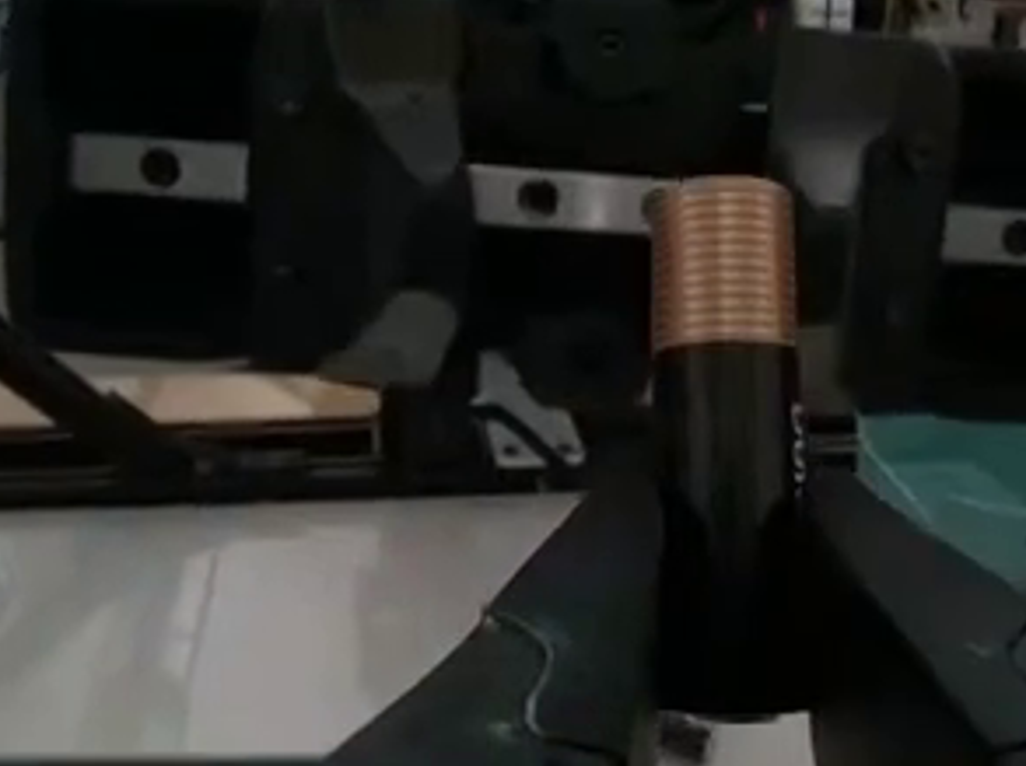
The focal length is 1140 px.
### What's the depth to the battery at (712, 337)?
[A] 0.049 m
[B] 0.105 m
B

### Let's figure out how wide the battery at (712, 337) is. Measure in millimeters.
13 mm.

